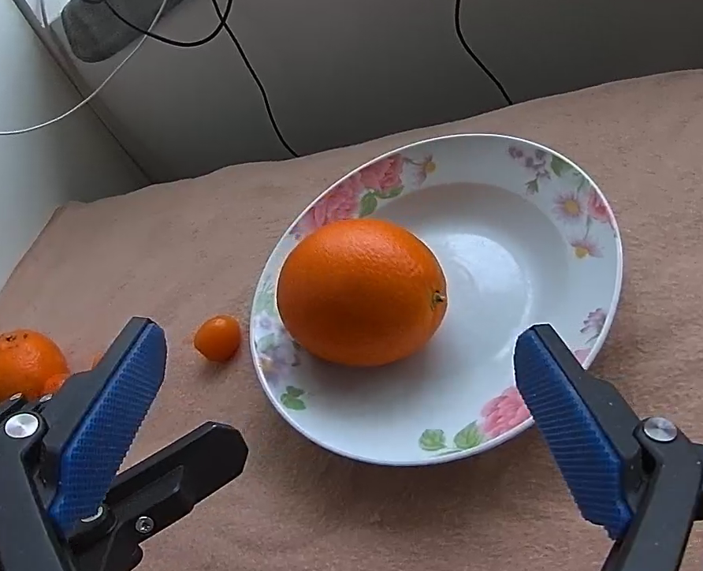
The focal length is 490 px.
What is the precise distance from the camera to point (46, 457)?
0.067m

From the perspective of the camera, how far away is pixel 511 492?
6.90 inches

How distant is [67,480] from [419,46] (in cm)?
44.9

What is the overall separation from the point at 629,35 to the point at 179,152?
0.557 metres

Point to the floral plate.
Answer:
(586,210)

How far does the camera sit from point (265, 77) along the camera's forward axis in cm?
47.4

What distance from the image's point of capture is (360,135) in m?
0.514

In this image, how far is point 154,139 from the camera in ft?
1.946

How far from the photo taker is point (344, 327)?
18.9 cm

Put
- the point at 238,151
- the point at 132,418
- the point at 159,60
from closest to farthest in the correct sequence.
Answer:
the point at 132,418 < the point at 159,60 < the point at 238,151

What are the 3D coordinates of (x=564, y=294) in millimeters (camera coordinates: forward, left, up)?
(198, -92, -7)

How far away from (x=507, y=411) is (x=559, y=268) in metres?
0.074

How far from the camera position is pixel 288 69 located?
46.1 cm

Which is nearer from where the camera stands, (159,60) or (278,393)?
(278,393)

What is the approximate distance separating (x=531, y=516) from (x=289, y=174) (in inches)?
11.43

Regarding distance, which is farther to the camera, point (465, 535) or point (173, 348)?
point (173, 348)

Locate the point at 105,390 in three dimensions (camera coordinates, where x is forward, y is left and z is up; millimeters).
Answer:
(85, 47, -22)

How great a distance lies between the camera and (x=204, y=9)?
418mm
